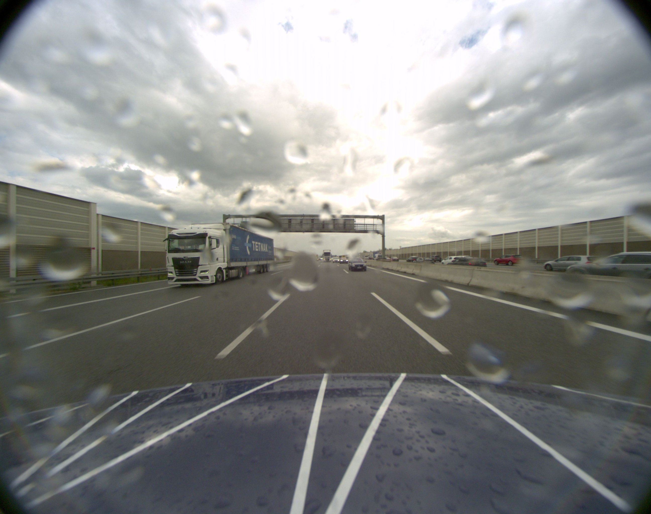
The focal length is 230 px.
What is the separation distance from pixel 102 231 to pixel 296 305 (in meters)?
22.3

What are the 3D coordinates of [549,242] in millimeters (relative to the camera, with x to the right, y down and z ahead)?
(35503, -2800, 36371)

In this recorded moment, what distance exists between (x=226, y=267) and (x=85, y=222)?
9.60m

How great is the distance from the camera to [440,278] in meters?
13.8

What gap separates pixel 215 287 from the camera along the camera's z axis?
1376 cm

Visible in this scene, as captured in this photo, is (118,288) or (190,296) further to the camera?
(118,288)

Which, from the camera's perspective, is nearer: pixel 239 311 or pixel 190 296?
pixel 239 311

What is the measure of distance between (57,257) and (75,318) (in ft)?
34.2

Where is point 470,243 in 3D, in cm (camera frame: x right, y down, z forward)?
(3735, -422, 5938)

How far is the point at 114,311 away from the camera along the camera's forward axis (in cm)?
780

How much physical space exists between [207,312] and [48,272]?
13.1 meters

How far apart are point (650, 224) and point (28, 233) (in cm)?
5193

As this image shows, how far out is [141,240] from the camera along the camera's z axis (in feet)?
78.6

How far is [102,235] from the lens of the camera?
19.9 m

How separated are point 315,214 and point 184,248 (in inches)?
999

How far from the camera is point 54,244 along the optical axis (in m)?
13.3

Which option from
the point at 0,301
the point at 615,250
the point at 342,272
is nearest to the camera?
the point at 0,301

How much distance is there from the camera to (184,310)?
7706 millimetres

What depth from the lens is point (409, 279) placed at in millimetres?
15290

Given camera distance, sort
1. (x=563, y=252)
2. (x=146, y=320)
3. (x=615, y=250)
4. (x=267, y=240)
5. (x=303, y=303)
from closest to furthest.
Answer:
1. (x=146, y=320)
2. (x=303, y=303)
3. (x=267, y=240)
4. (x=615, y=250)
5. (x=563, y=252)

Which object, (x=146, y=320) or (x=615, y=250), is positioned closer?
(x=146, y=320)

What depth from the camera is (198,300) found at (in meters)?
9.56

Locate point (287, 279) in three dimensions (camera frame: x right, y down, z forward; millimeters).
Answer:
(-2971, 1509, 17211)
